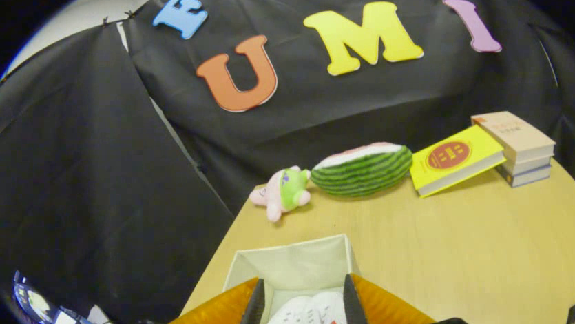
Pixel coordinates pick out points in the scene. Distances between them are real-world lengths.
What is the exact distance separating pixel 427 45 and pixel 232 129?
882 mm

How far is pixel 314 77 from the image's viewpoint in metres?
0.78

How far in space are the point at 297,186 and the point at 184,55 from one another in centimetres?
87.3

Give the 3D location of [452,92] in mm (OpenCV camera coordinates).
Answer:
(590, -329, 639)

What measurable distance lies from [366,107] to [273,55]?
414mm

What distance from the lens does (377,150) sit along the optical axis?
0.58m

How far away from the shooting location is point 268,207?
67.3cm

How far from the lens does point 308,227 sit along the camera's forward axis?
2.013ft

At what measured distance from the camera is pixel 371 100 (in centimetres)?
75.6

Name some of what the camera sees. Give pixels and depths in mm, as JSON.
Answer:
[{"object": "fabric box", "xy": [297, 260], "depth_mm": 335}]

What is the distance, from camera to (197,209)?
3.320 feet

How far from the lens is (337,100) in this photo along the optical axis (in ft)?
2.60

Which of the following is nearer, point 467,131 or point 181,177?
point 467,131

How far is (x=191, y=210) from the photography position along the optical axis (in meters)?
0.99

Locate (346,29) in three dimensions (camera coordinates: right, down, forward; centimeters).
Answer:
(19.5, -56.9, 66.9)

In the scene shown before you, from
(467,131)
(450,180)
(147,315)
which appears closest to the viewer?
(450,180)

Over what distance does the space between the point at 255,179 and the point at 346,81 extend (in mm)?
637

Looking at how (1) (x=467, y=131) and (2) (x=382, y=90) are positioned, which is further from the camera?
(2) (x=382, y=90)
